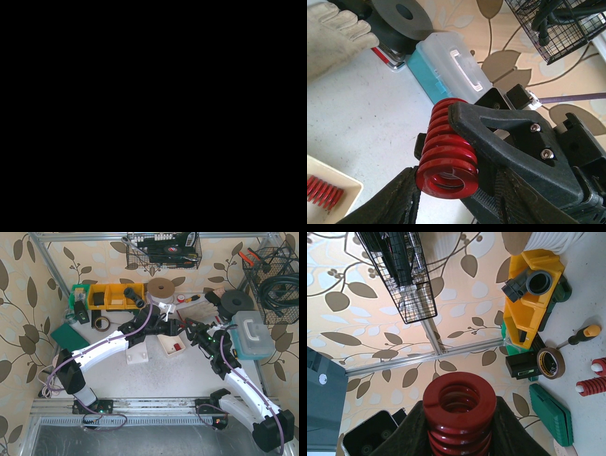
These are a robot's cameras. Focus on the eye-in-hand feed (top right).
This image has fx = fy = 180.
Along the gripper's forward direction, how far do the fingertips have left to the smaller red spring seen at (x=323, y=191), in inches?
roughly 4.4in
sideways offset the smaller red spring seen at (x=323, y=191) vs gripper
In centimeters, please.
left by 19.8cm
